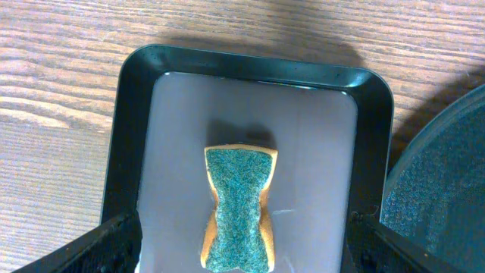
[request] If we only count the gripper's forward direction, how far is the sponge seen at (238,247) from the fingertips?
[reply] 4.8 cm forward.
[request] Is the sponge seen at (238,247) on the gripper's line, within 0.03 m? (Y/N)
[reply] N.
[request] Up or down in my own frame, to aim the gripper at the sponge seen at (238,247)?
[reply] Down.
